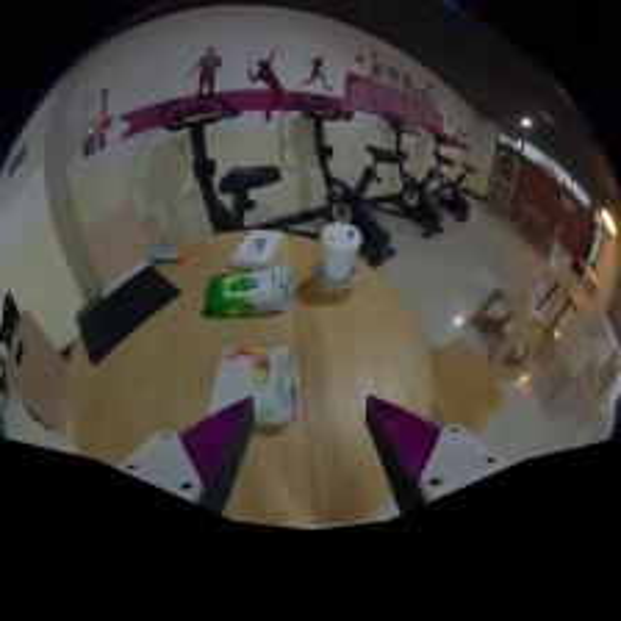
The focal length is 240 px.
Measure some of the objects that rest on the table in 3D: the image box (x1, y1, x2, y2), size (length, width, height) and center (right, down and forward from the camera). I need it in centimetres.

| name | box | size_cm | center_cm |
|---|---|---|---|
| green wet wipes pack | [202, 266, 291, 316] | [20.0, 11.0, 4.6] | [-14.6, -3.8, 54.5] |

